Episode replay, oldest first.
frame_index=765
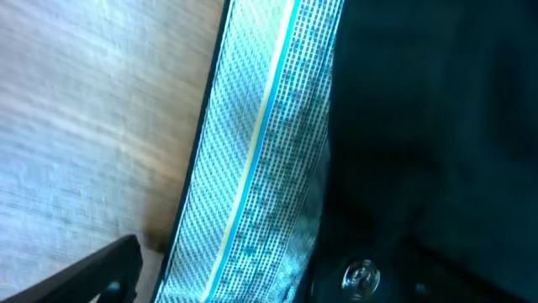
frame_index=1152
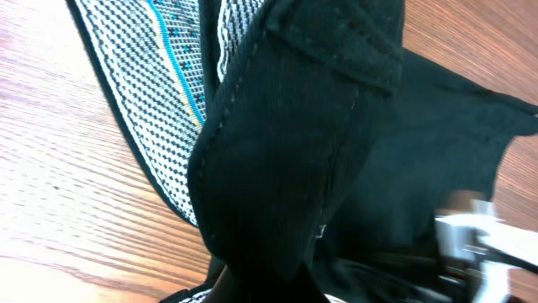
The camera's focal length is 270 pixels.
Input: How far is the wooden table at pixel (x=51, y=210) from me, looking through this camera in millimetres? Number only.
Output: 230
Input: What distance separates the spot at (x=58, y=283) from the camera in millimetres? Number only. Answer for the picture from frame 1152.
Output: 245
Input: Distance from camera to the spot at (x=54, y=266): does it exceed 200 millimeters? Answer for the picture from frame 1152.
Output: yes
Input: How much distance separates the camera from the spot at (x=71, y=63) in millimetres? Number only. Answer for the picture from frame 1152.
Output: 210
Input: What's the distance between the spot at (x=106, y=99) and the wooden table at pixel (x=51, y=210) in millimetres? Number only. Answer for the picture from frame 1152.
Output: 107
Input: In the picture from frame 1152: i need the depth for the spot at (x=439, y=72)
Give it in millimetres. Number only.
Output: 295
